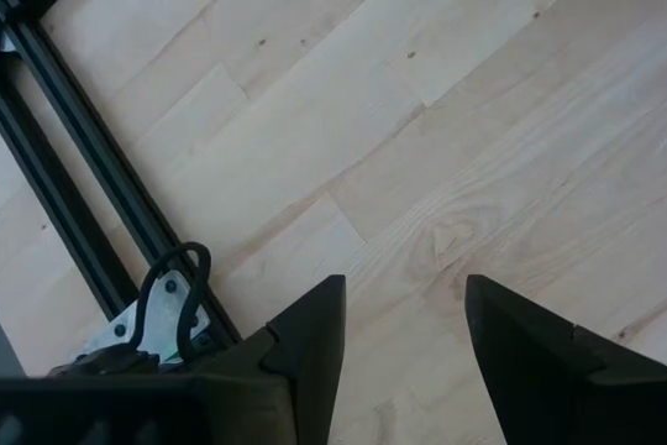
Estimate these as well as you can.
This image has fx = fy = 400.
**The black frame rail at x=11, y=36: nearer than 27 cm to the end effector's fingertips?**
nope

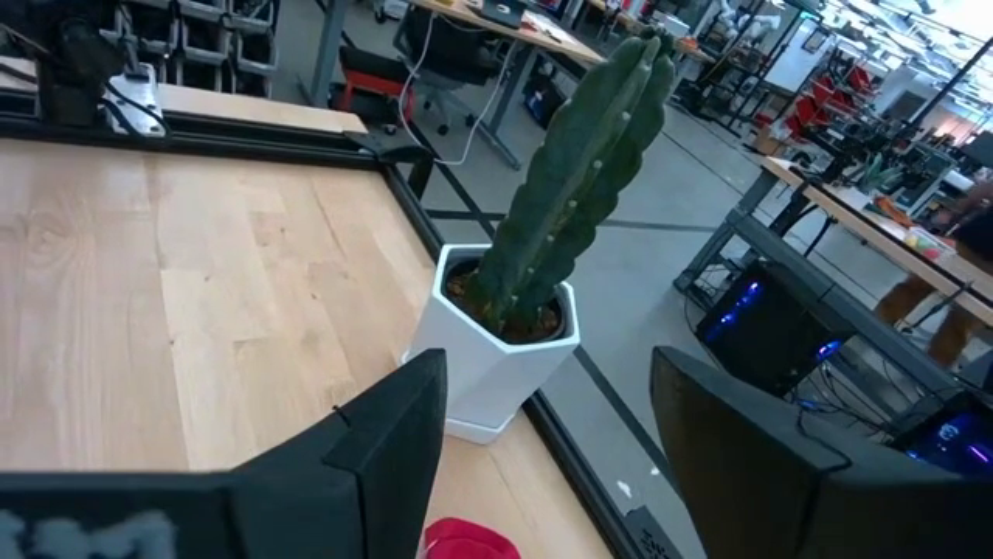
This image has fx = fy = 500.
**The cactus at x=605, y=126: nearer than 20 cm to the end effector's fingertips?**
nope

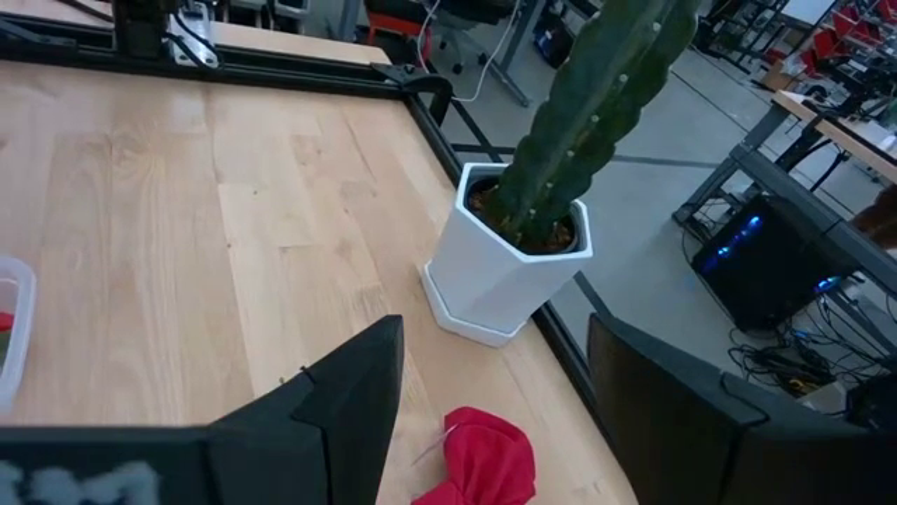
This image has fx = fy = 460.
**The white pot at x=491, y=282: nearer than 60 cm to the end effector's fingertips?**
yep

